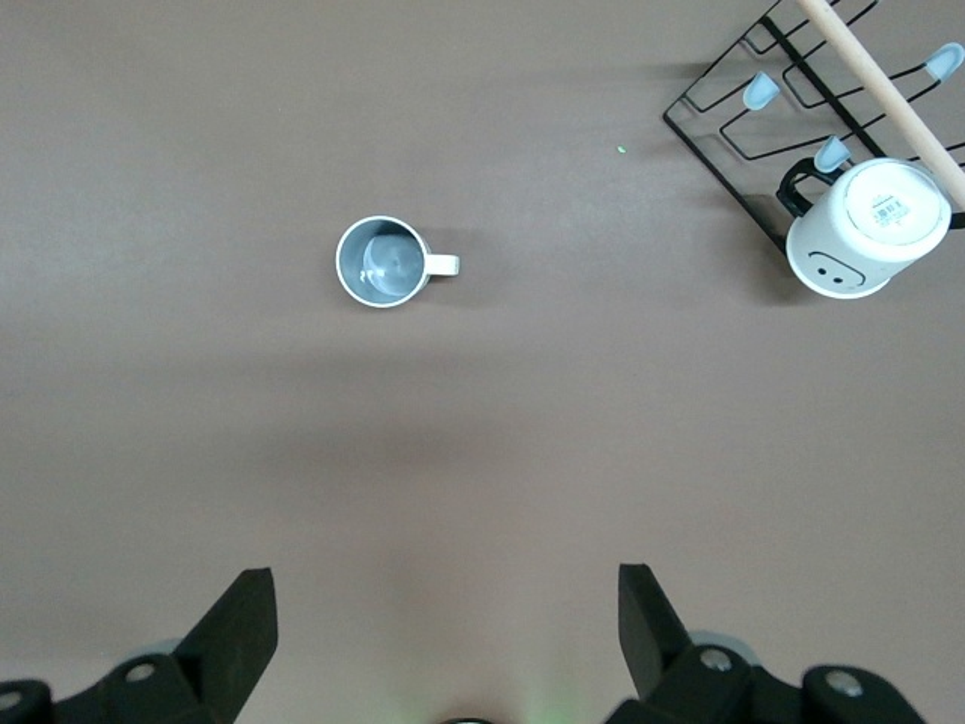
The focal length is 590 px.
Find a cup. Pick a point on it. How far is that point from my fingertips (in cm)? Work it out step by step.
Where the fingertips would meet: pixel (447, 576), depth ≈ 16.4 cm
Cup: pixel (383, 260), depth ≈ 61.5 cm
Ahead = object depth - fingertip depth = 61.5 - 16.4 = 45.1 cm
Right of the fingertips ≈ -9.7 cm
Down from the fingertips ≈ -17.0 cm
Distance = √(ahead² + right² + down²) = √(45.1² + (-9.7)² + (-17.0)²) = 49.2 cm
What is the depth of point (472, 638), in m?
0.69
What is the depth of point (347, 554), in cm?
67.7
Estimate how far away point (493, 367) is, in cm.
63.4
